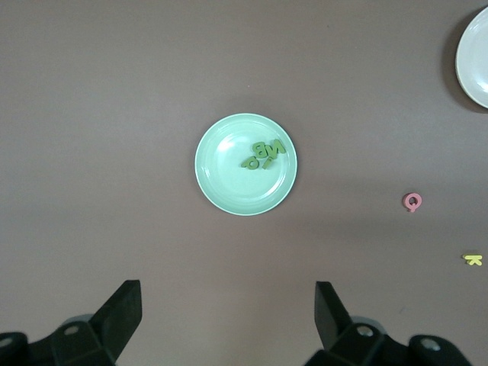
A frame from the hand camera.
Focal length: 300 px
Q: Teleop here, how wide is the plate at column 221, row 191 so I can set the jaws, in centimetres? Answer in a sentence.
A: Width-wise, the plate at column 221, row 191 comes in at 20.0 centimetres.
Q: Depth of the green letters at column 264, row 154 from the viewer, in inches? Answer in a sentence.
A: The z-distance from the camera to the green letters at column 264, row 154 is 23.1 inches.
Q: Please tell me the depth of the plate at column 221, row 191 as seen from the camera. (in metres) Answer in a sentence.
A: In this image, the depth of the plate at column 221, row 191 is roughly 0.603 metres.
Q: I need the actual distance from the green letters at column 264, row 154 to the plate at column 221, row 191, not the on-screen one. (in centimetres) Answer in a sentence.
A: A string stretched from the green letters at column 264, row 154 to the plate at column 221, row 191 would measure 11.5 centimetres.
